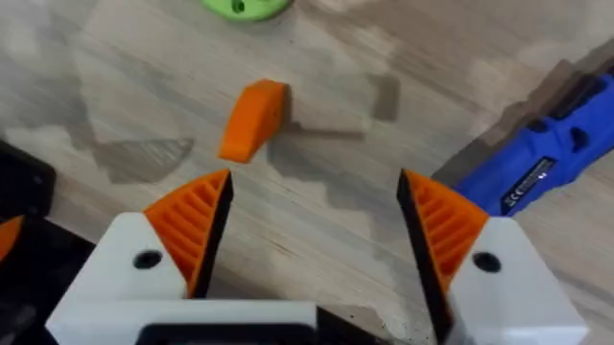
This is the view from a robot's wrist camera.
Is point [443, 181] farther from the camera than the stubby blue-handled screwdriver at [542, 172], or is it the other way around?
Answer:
point [443, 181]
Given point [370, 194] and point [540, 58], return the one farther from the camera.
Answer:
point [370, 194]
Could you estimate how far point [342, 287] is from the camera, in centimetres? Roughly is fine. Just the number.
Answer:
36
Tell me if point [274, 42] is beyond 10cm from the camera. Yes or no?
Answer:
yes
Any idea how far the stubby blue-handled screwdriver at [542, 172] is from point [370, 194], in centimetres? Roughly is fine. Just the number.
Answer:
13
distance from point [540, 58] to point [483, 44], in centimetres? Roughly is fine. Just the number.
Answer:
4
